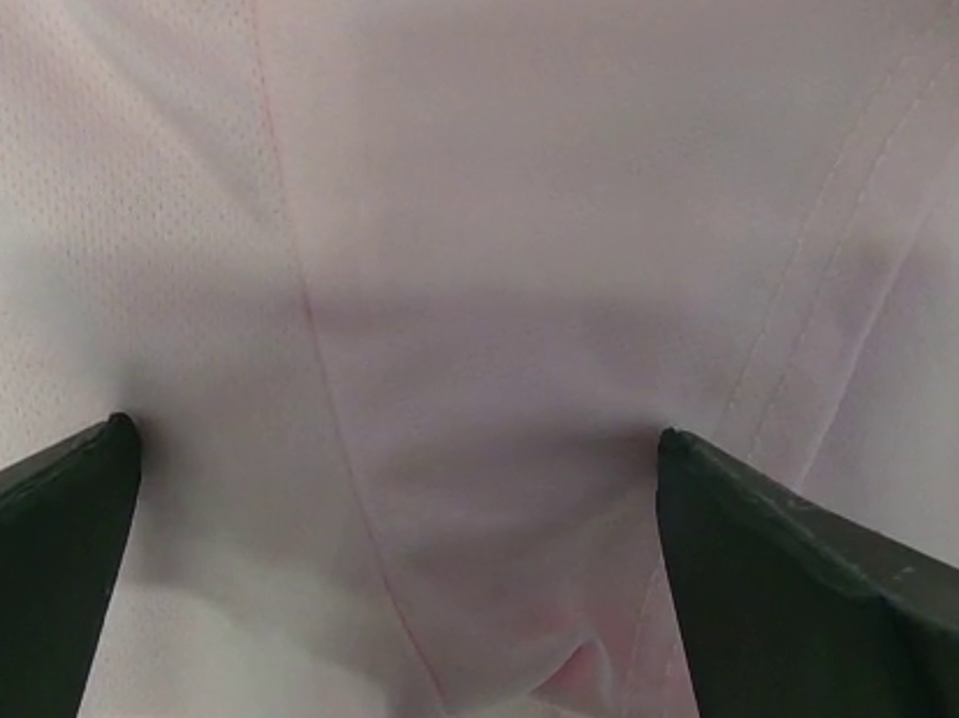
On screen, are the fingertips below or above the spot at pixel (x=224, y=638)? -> Above
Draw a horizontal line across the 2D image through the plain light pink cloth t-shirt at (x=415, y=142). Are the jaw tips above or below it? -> Below
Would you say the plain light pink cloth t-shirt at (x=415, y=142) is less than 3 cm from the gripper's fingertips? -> No
